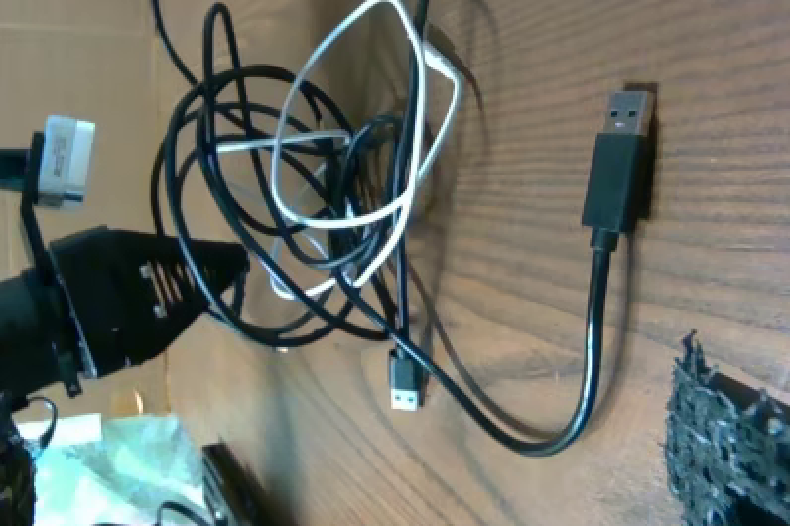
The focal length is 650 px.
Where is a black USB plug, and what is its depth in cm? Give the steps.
Position in the image: (622, 145)
Edge pixels: (605, 248), (633, 92)
Size in pixels = sqrt((633 - 605)^2 + (248 - 92)^2) = 158 px
Actual size: about 4.4 cm
Distance from the camera = focal length * actual size / size in pixels = 650 * 4.4 / 158 = 18.1 cm
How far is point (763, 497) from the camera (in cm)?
6.8
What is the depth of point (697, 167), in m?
0.161
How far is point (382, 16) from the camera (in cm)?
31.4
